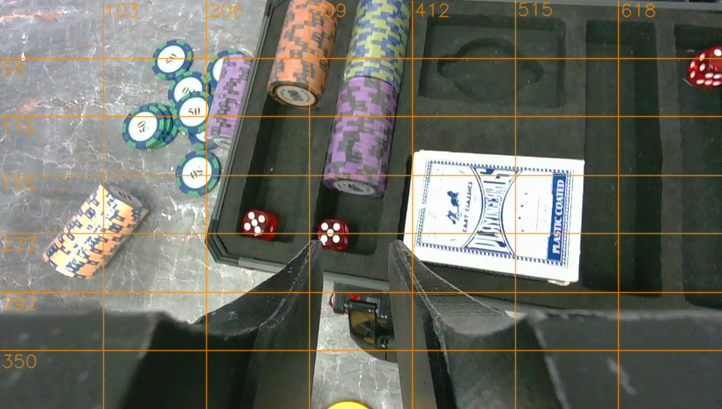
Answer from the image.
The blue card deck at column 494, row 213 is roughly 6.5 cm across.
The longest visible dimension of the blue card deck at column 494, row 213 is 9.3 cm.
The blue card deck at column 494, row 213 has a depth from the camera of 20.3 cm.
